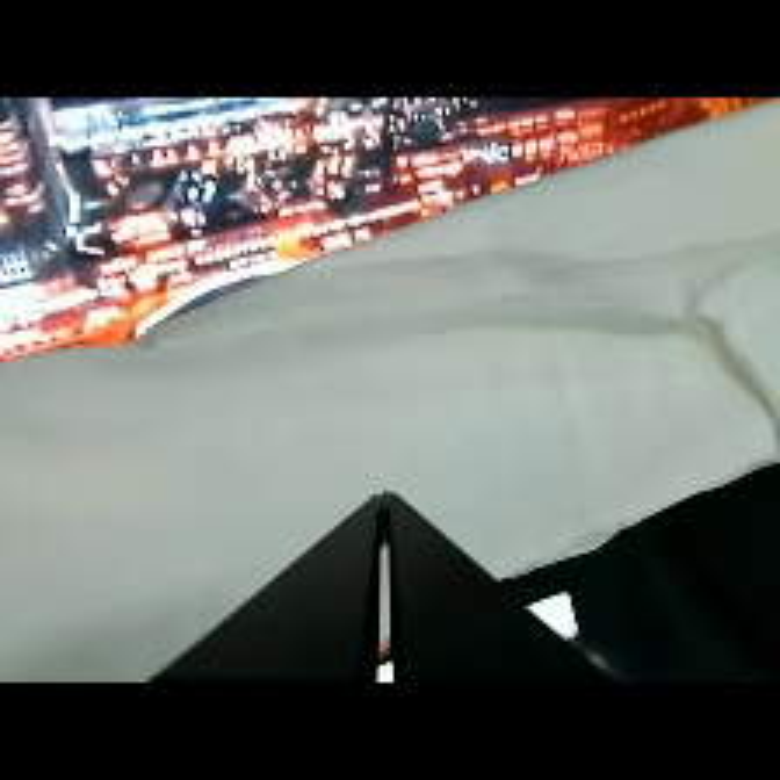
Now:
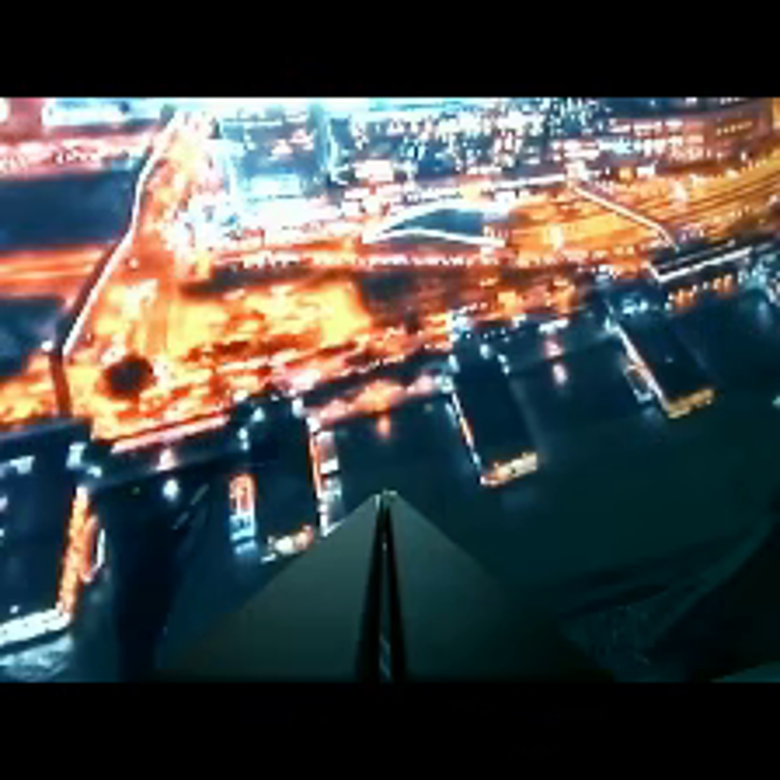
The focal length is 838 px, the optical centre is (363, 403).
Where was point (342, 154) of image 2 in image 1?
[89, 208]
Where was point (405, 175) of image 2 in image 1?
[188, 230]
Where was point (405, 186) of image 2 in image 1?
[190, 245]
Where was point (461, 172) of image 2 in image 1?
[270, 215]
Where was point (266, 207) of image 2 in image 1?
out of view
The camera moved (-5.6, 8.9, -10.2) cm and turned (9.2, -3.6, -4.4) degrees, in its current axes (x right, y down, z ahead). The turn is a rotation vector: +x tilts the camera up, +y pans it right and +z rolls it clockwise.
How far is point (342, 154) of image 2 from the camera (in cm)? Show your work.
In image 1: (89, 208)
Lens distortion: small
Without the rotation = (89, 208) rotated by (-9.2, 3.6, 4.4) degrees = (162, 331)
Disparity in x = 162 - 342 = -180 px
Pixels from centre = 162 - 363 = -201 px
Depth = (focal length * move right - pixels from centre * move ahead) / disparity = (838 * (-5.6) - (-201) * (-10.2)) / (-180) = (-4692.8 - 2050.2) / (-180) = -6743 / (-180) = 37.5 cm
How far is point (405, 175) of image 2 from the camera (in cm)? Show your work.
In image 1: (188, 230)
Lens distortion: small
Without the rotation = (188, 230) rotated by (-9.2, 3.6, 4.4) degrees = (254, 357)
Disparity in y = 357 - 175 = 182 px
Pixels from centre = 357 - 403 = -46 px
Depth = (focal length * move down - pixels from centre * move ahead) / disparity = (838 * 8.9 - (-46) * (-10.2)) / 182 = (7458.2 - 469.2) / 182 = 6989 / 182 = 38.4 cm
